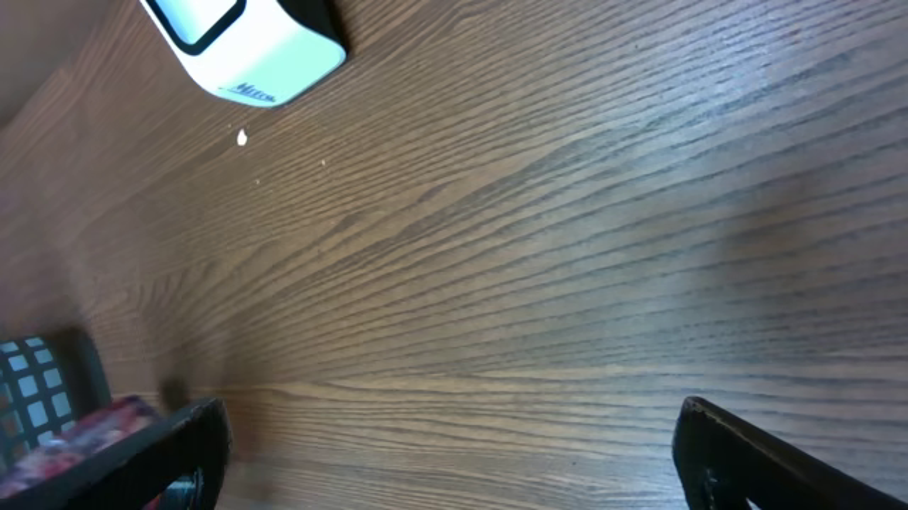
How far away along the pointing direction is the white scanner near x=257, y=48 from the gripper fingertips? Use mm.
212mm.
If the end effector should aim straight at the white scanner near x=257, y=48, what in-plane move is needed? Use mm.
111mm to the left, then 69mm up.
